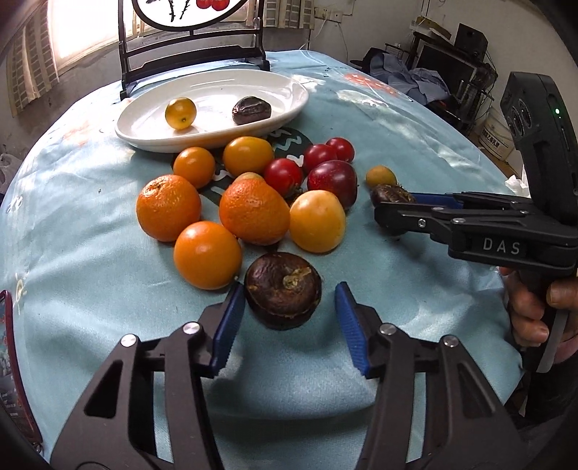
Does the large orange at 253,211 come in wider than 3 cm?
Yes.
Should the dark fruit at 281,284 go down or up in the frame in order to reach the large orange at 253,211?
Up.
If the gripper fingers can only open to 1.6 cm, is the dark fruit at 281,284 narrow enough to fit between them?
No.
